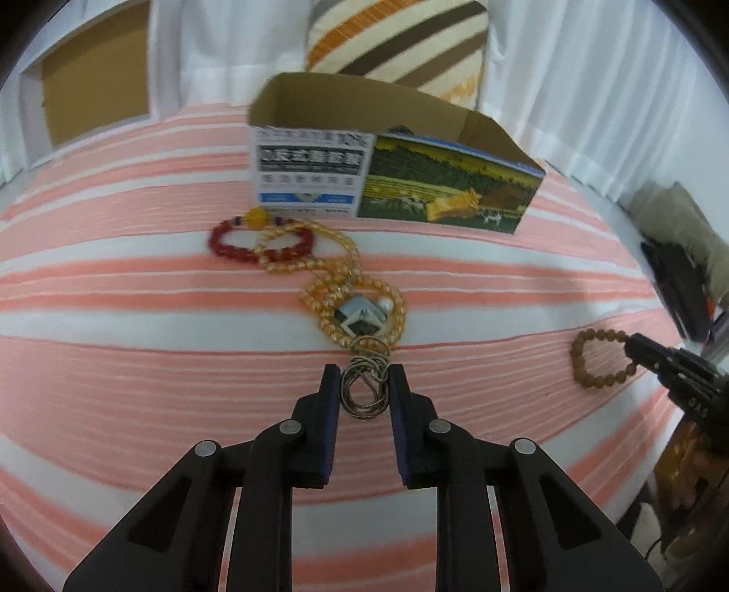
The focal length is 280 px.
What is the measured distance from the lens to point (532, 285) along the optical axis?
0.763 feet

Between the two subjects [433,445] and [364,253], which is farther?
[364,253]

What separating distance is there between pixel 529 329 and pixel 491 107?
23.81 inches

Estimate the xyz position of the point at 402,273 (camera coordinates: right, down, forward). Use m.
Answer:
(0.029, -0.020, 0.201)

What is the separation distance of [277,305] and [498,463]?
0.466 feet

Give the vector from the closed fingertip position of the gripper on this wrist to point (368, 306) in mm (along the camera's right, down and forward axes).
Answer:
(4, -32, 42)

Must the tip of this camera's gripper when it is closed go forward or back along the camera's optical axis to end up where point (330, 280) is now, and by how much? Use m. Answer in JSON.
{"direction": "forward", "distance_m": 0.049}

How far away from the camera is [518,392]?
15.7 cm

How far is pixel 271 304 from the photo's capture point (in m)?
0.164

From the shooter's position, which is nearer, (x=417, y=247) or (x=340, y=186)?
(x=340, y=186)

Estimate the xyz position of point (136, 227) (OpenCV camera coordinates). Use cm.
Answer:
(-19.5, -6.4, 17.9)

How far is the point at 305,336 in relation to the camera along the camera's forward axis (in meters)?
0.155

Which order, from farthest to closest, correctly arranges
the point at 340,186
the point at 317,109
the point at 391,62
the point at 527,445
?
1. the point at 391,62
2. the point at 317,109
3. the point at 340,186
4. the point at 527,445

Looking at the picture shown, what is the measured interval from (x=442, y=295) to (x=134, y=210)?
28.7 centimetres

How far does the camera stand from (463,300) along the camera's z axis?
0.650 ft

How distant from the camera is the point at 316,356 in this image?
0.149m

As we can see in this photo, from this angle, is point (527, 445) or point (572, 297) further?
point (572, 297)

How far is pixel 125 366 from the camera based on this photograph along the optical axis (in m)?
0.115

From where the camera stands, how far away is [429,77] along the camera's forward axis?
408mm

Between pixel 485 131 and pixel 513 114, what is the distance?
352 mm

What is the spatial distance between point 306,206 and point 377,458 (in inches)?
7.17

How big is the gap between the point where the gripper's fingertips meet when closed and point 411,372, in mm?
37

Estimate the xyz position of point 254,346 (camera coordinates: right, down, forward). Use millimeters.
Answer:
(-59, 25, 144)

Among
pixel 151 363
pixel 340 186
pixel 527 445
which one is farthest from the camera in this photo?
pixel 340 186

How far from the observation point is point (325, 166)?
0.608 ft

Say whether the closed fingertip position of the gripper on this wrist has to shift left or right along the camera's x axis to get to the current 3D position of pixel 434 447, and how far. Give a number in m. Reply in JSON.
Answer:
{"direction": "right", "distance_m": 0.021}

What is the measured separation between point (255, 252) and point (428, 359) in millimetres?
133
